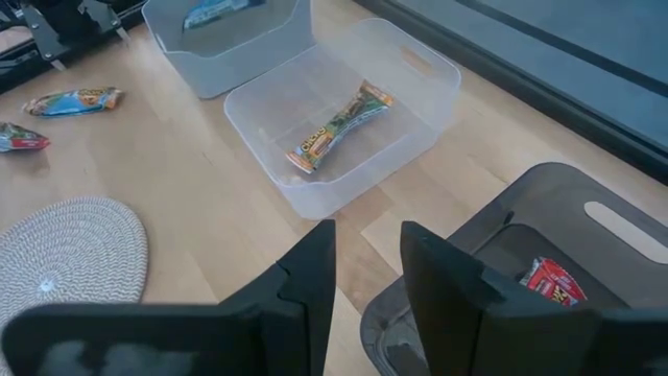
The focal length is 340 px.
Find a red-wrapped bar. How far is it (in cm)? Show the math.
Location: (552, 281)
Edges: (531, 268), (581, 300)
Span in the image = √((581 - 531)² + (300 - 268)²) = 59 px
Physical span ≈ 4.2 cm
Depth = focal length × physical span / span in the image = 340 × 4.2 / 59 = 24.2 cm
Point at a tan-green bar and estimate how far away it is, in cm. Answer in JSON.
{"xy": [339, 124], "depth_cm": 36.2}
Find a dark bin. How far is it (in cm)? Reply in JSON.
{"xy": [543, 226], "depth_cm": 29.7}
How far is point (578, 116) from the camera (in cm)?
34.2
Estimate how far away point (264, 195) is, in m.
0.359
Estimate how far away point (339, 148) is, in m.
0.377
